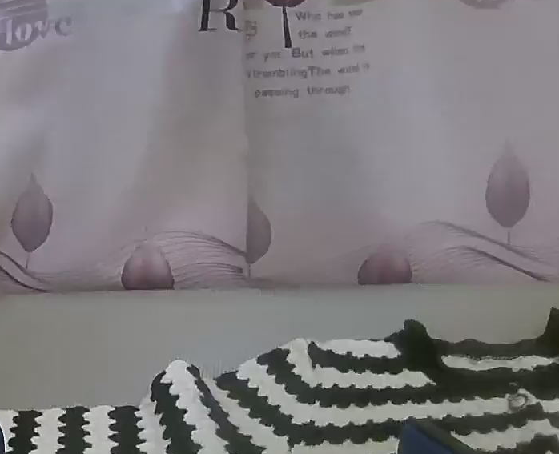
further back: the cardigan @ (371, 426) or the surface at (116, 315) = the surface at (116, 315)
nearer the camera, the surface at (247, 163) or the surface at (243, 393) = the surface at (243, 393)
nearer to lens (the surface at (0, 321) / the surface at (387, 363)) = the surface at (387, 363)
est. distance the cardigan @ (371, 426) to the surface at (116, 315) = 30.6 cm
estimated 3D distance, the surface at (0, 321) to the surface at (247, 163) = 31.5 cm
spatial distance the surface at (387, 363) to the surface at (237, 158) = 24.4 cm
